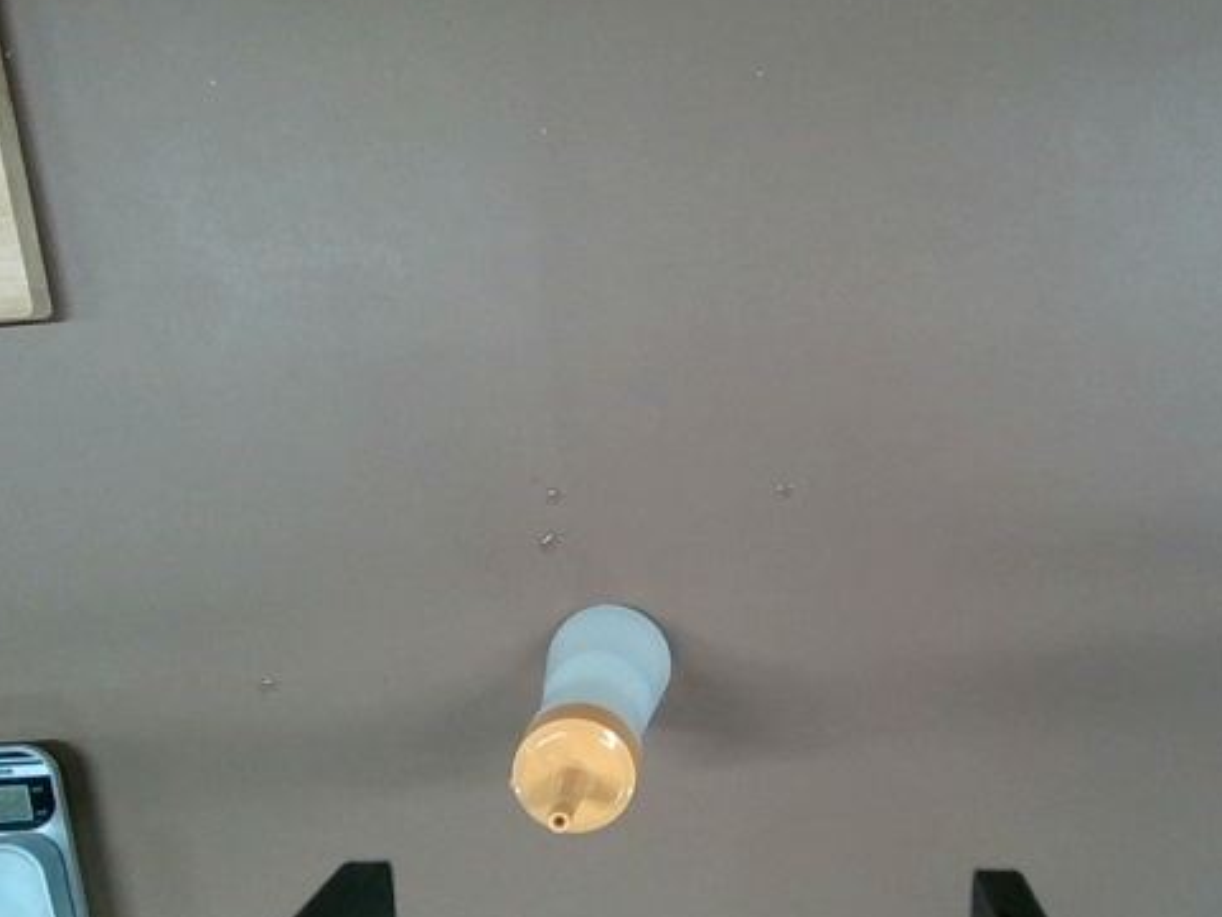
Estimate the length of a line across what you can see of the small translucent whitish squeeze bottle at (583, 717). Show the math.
Real span ≈ 4.6 cm
Edge pixels: (543, 704), (642, 736)
Apparent span = √((642 − 543)² + (736 − 704)²) = 104 px
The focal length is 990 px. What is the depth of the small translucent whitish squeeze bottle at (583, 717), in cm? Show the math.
Distance = focal length × real span ÷ apparent span = 990 × 4.6 ÷ 104 = 43.8 cm
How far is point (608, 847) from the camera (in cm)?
59.6
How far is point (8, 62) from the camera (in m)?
0.51
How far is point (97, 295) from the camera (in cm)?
53.3
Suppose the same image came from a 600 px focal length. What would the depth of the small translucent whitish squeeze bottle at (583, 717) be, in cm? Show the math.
Distance = focal length × real span ÷ apparent span = 600 × 4.6 ÷ 104 = 26.5 cm
